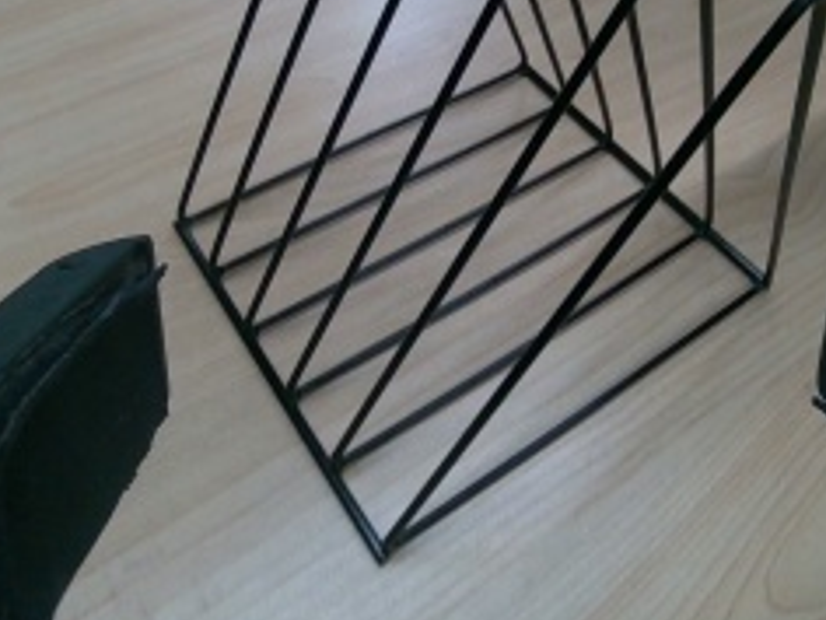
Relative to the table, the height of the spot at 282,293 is 0.0 inches.
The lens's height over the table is 10.1 inches.
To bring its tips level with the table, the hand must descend 6.4 inches.
